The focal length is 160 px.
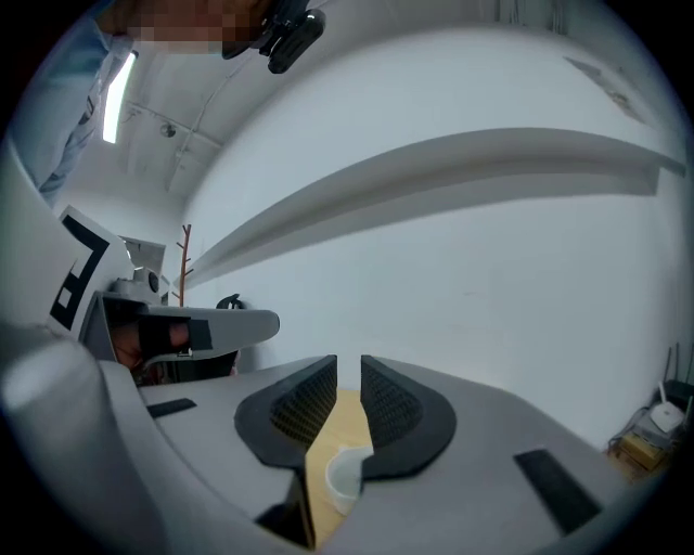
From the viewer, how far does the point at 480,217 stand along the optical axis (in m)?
0.422

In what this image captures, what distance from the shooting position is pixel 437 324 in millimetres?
452

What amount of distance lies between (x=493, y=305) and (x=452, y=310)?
12.7cm

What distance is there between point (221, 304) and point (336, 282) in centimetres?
80.3

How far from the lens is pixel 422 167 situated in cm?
47.2

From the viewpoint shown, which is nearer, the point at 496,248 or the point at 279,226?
the point at 496,248

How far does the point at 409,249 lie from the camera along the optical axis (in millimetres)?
519

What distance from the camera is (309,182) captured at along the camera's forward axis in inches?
20.99

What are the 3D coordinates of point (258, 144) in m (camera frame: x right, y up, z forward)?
(-0.609, 0.892, 0.850)

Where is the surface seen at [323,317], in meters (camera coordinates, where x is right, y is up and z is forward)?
(-0.099, -0.164, 0.639)

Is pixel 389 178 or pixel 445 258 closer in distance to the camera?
pixel 445 258

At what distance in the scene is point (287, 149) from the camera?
0.651 meters

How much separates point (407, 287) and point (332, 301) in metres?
0.285

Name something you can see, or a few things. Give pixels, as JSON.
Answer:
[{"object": "cup", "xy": [342, 478]}]

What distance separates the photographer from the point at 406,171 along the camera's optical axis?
1.630 ft

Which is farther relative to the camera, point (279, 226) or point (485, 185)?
point (279, 226)

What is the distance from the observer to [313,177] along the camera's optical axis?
527mm

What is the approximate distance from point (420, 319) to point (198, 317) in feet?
1.708
